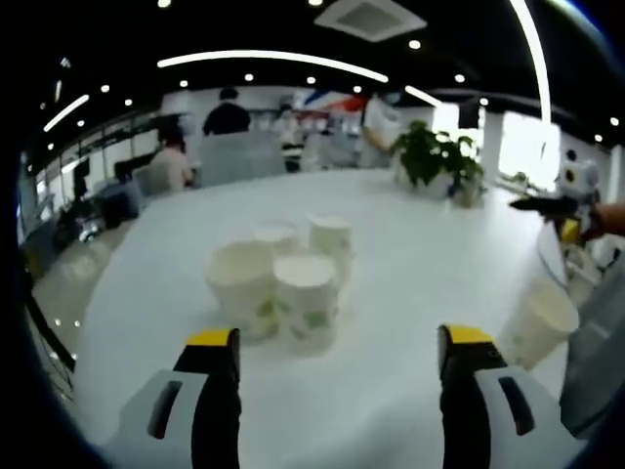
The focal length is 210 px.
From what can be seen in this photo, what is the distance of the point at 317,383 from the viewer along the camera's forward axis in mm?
148

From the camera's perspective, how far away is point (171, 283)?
24.2 cm

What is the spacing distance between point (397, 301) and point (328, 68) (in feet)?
18.59

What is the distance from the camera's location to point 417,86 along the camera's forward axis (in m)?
3.79

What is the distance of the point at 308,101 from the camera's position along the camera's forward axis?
4338 millimetres

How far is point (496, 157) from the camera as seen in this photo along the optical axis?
11.479ft

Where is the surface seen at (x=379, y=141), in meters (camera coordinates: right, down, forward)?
(0.328, -0.704, 1.339)

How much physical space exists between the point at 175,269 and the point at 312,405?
0.993 feet

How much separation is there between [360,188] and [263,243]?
657mm

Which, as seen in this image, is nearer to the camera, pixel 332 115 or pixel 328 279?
pixel 328 279

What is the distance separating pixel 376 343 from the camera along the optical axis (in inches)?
7.42

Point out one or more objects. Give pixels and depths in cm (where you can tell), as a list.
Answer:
- potted plant [436, 162]: 64.7 cm
- lone paper cup [534, 321]
- white table [411, 245]: 37.9 cm

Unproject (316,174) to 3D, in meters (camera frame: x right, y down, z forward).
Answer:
(-0.085, -0.342, 1.046)

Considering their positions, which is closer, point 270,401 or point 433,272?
point 270,401

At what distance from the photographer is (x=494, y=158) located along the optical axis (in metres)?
3.55

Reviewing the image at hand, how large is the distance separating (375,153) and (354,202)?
3.228 feet

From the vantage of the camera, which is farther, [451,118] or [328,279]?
[451,118]

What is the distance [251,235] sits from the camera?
0.40m
